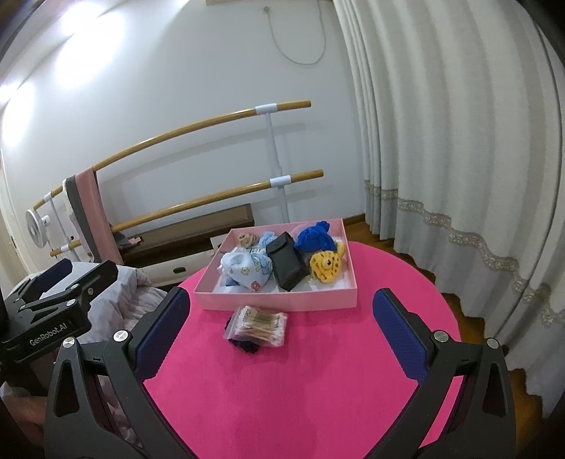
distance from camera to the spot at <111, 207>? About 1.42 m
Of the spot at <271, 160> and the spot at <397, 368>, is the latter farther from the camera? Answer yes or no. No
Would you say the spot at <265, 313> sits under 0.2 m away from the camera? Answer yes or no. No
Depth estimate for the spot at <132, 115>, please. About 1.15 m
